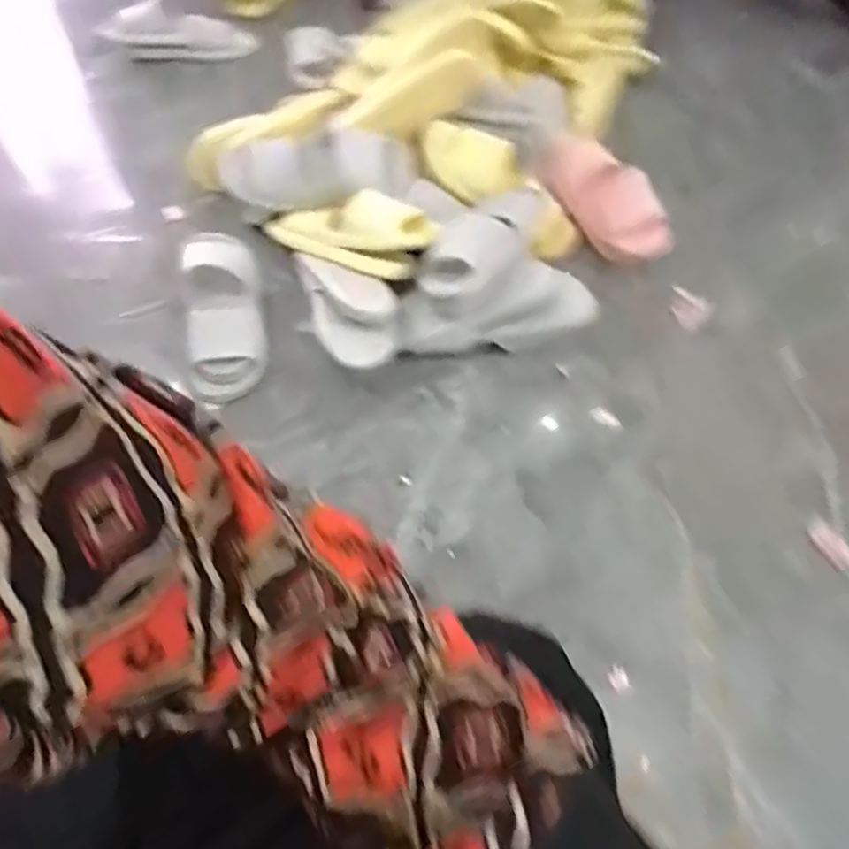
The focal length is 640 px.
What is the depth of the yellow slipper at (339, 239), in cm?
96.7
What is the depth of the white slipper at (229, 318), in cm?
91.8
